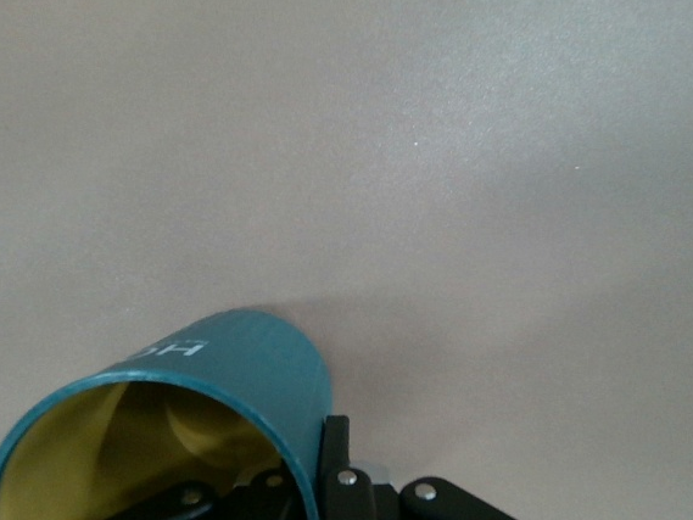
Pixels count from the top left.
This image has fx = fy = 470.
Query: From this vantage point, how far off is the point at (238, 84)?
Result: 20.4 cm
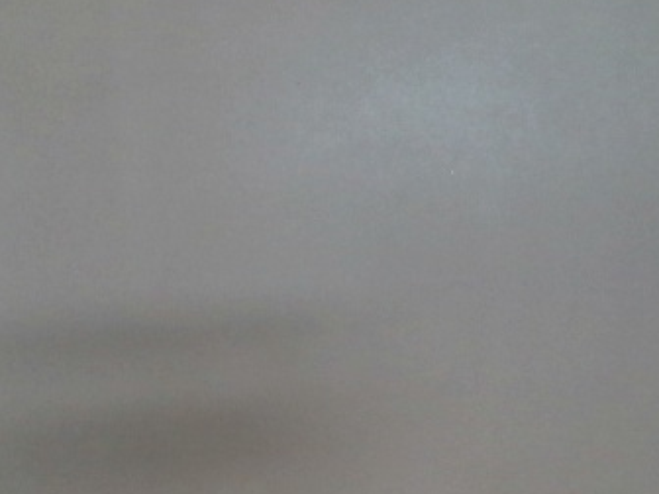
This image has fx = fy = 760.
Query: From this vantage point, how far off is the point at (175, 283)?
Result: 61.3 cm
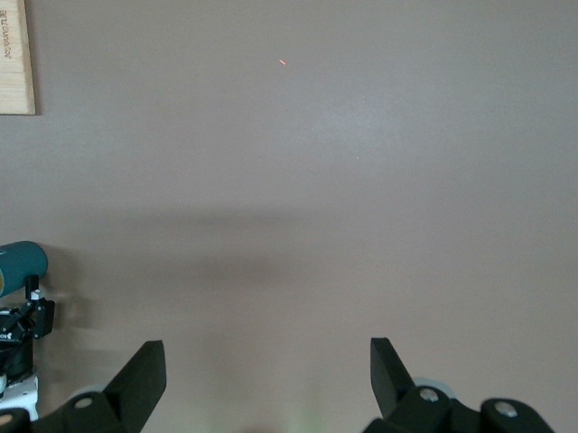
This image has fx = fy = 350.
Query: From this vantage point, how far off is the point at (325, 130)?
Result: 57.2 cm
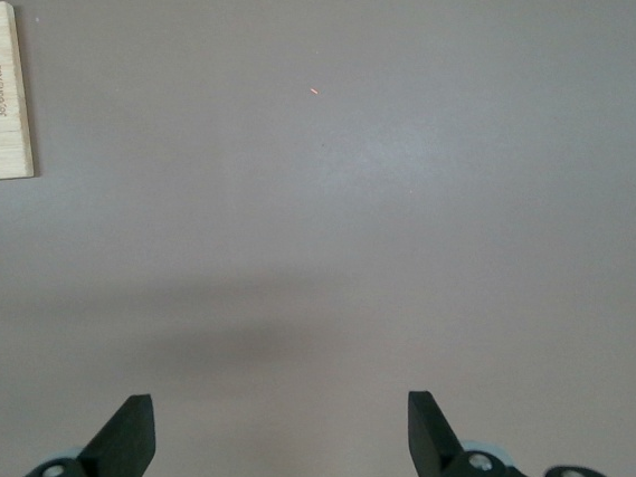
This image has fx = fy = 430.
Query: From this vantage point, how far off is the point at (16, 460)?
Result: 65.6 cm
